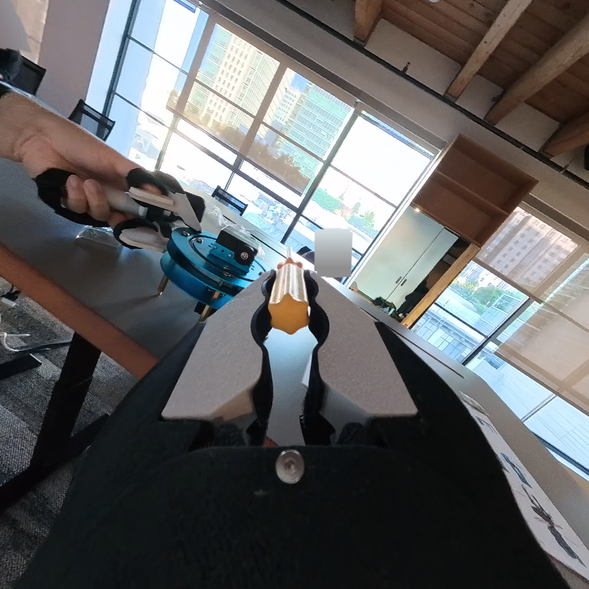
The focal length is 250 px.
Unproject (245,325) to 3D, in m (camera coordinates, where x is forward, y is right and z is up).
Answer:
(0.093, -0.018, -0.012)

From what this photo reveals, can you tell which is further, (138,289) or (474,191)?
(474,191)

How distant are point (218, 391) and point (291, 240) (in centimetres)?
394.7

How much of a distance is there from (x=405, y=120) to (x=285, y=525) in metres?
3.87

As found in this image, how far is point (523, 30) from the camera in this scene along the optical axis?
209.3 centimetres

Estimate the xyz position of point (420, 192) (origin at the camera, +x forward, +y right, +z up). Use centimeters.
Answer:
(306.0, 156.3, 126.7)

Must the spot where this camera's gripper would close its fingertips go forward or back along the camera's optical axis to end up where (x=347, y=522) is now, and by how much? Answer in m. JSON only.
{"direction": "back", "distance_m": 0.110}

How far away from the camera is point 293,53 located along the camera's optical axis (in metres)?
3.08

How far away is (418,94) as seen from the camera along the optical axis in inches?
112.79

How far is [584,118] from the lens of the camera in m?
2.36

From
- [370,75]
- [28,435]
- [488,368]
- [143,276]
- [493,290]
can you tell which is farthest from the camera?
[488,368]

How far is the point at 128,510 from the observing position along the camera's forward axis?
44 millimetres

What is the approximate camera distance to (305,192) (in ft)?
12.10

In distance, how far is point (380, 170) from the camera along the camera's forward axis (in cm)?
339.2

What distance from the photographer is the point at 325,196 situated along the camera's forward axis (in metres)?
3.65

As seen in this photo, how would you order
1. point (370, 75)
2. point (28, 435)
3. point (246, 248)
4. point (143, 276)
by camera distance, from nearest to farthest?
point (246, 248) < point (143, 276) < point (28, 435) < point (370, 75)

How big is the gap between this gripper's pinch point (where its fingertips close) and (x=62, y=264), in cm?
22.9

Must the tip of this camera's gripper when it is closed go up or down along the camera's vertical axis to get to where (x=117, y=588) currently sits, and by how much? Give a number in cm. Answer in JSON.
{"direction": "down", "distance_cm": 5.7}

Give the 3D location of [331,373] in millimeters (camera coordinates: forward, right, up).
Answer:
(74, 11, -24)

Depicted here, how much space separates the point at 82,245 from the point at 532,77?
336.2 cm

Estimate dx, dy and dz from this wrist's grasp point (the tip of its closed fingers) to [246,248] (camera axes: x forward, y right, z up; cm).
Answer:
(8.5, -4.5, 3.1)

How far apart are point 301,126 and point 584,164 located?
3185mm

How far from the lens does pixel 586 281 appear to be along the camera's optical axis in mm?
3015

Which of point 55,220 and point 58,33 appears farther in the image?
point 58,33

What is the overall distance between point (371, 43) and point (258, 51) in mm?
1544

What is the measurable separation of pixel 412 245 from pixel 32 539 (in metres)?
3.43

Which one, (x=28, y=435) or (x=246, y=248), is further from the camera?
(x=28, y=435)
